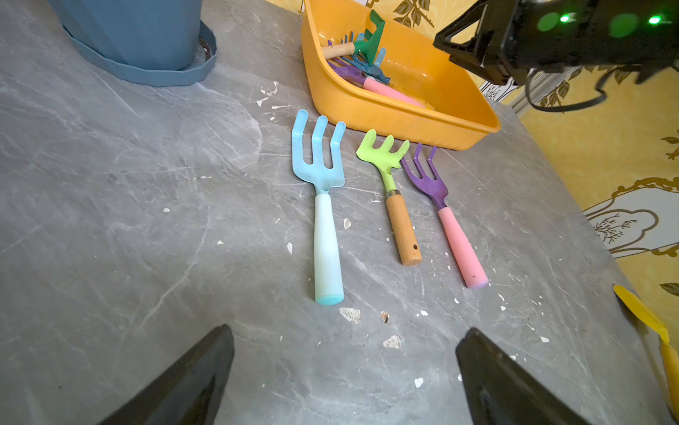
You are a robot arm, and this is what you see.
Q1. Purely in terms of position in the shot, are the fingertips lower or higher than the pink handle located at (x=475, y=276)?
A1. lower

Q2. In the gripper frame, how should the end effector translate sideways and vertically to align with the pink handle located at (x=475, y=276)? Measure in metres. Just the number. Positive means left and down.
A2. [-0.161, 0.112]

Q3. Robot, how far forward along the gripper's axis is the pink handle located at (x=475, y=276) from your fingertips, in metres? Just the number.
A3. 0.156

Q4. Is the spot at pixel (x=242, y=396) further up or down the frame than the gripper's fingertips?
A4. down

